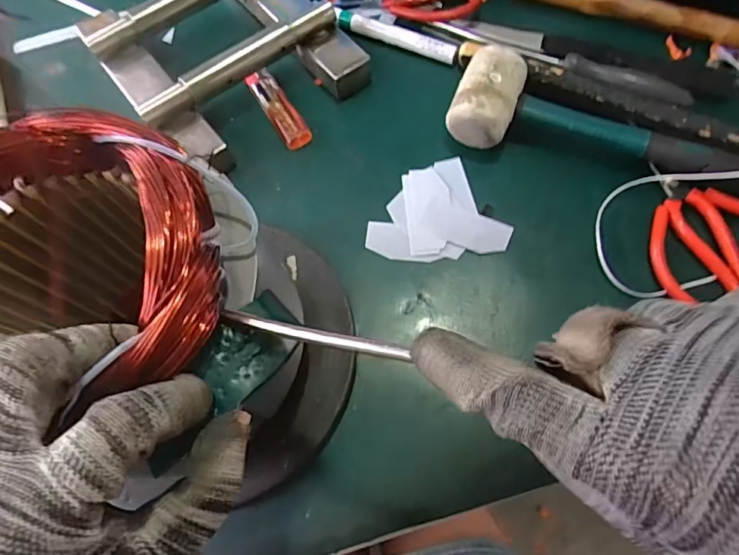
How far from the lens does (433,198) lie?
392 millimetres

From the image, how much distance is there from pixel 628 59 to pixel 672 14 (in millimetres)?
52

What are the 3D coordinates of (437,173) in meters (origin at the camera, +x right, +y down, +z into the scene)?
(0.054, -0.082, 0.401)

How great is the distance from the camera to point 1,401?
0.516 ft

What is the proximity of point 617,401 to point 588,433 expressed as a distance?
0.012 meters

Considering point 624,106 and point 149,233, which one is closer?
point 149,233

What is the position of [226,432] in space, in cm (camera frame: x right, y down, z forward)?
(-5.2, 5.7, 19.2)

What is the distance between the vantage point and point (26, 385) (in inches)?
6.31

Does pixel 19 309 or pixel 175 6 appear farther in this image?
pixel 175 6

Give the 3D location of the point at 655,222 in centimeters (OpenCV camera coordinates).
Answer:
(21.0, -4.0, 36.1)

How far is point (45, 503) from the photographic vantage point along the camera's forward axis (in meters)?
0.152

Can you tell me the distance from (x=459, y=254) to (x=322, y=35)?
0.731ft

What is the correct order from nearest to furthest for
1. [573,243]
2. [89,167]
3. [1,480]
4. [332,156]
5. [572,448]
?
[572,448], [1,480], [89,167], [573,243], [332,156]

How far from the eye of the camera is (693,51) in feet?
1.354

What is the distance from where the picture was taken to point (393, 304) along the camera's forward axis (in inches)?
14.57

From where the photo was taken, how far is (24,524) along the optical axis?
15.0 cm

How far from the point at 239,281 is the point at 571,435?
0.151 metres

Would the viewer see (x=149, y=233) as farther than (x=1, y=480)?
Yes

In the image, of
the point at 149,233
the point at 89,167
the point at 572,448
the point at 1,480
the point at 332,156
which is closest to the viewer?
the point at 572,448

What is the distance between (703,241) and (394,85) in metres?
0.271

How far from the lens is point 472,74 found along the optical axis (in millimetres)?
382

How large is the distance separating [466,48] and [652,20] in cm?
16.0

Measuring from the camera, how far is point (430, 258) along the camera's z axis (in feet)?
1.233
